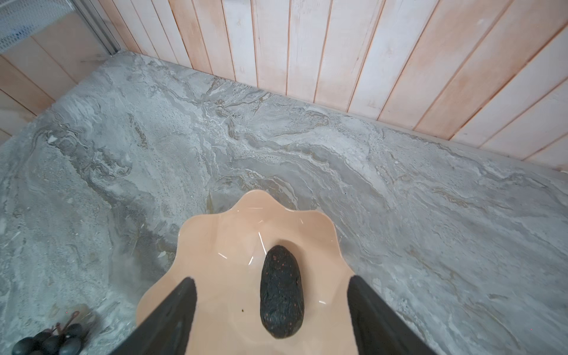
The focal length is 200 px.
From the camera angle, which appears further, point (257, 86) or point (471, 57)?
point (257, 86)

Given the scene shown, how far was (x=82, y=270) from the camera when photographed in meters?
0.304

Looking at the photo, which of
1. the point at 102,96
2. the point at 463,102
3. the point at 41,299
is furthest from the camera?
the point at 102,96

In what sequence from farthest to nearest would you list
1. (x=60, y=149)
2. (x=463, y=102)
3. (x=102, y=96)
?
1. (x=102, y=96)
2. (x=60, y=149)
3. (x=463, y=102)

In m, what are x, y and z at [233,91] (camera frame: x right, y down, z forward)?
(-0.085, -0.180, 0.466)

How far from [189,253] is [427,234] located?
0.342 m

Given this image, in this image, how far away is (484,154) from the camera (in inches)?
13.78

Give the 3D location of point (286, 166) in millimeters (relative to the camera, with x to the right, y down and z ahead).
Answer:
(29, -13, 365)

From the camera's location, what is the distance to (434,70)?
0.320 meters

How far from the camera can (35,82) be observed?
1.639 ft

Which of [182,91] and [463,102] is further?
[182,91]

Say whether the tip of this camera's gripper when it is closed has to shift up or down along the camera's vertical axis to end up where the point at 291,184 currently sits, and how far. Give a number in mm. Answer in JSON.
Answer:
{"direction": "up", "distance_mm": 33}

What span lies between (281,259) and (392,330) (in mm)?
190

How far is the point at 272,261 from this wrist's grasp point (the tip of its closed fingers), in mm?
158

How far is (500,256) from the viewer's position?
0.277m

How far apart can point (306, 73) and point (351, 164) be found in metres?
0.205

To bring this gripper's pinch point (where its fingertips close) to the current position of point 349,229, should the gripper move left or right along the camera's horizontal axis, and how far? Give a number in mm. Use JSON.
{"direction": "right", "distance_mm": 123}

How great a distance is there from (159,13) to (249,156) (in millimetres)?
393

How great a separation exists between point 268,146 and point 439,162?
1.003 ft

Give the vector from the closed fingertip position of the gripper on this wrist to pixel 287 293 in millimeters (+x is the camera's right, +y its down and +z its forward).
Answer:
(21, 75, 128)

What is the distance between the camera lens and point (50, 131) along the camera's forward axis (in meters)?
0.449

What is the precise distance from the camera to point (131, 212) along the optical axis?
34.3 centimetres

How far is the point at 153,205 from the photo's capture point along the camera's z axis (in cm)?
34.7

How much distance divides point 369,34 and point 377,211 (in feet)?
0.881

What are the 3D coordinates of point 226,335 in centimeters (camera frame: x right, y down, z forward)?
(-5.5, 18.9, 24.7)

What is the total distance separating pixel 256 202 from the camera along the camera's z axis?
0.887ft

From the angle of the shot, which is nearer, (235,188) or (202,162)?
(235,188)
